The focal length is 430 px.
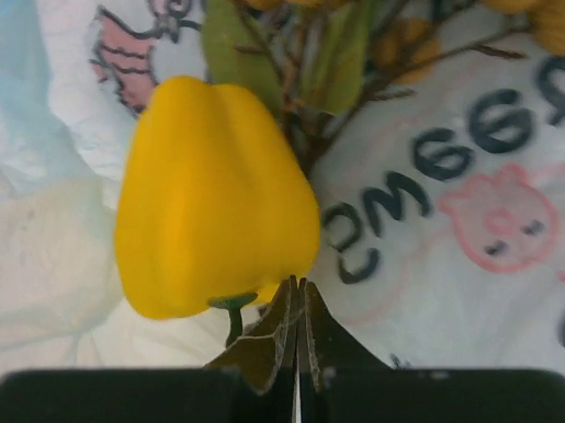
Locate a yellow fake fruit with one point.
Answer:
[212, 191]

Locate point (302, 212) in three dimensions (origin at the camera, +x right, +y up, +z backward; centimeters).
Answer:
(0.7, 0.0, -15.4)

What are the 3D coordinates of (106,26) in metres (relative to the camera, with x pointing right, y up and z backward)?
(-0.093, 0.098, -0.235)

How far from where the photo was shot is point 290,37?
0.582 feet

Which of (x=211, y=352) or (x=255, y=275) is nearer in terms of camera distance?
(x=255, y=275)

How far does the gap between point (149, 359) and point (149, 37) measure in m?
0.18

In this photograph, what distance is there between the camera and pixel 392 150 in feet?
0.57

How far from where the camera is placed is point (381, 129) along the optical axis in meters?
0.18

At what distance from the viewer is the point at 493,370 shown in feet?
0.11

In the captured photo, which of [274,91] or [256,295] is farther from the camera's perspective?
[274,91]

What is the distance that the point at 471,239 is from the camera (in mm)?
156

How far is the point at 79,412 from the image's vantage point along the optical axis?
3.2cm

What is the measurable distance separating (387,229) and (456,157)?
39 mm

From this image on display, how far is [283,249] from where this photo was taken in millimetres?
148

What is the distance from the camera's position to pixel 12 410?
0.03 m

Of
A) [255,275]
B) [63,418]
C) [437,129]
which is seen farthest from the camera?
[437,129]

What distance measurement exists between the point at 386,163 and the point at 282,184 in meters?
0.05

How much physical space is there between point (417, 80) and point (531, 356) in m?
0.11
